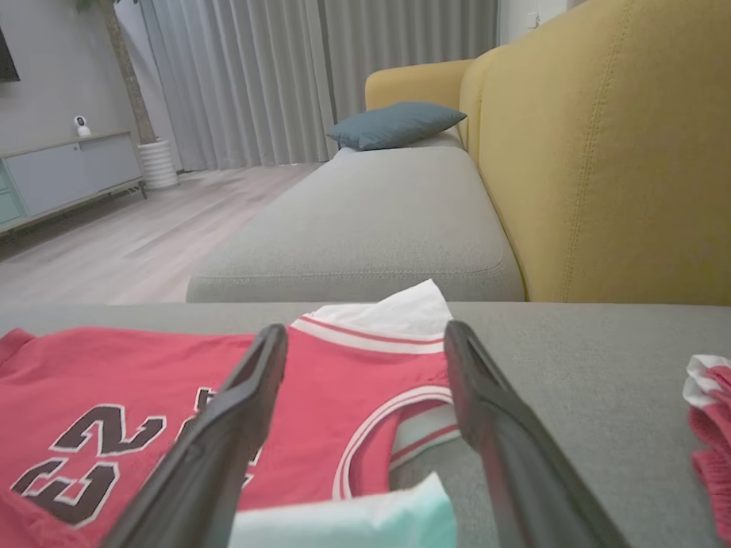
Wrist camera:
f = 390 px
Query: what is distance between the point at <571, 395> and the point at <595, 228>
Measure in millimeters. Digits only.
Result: 273
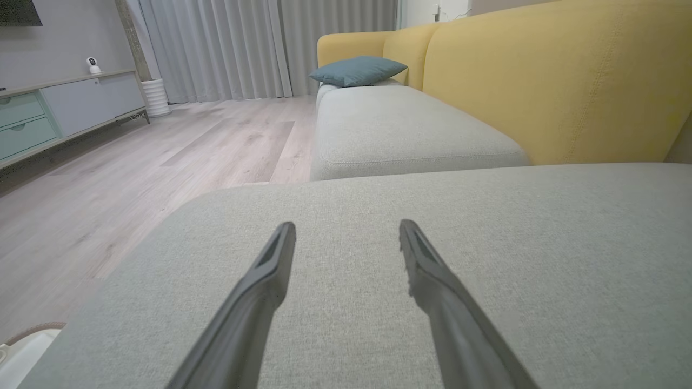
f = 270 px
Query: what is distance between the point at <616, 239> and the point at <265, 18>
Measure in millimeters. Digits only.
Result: 3814
